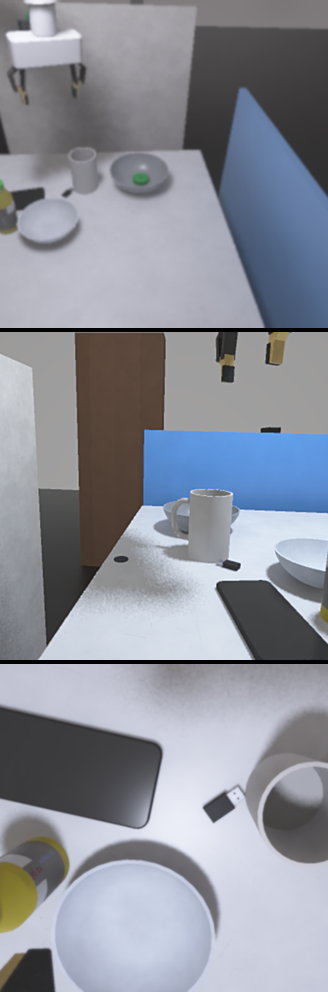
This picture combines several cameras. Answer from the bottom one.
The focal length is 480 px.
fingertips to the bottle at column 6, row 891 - 23 cm
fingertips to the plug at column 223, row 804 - 28 cm
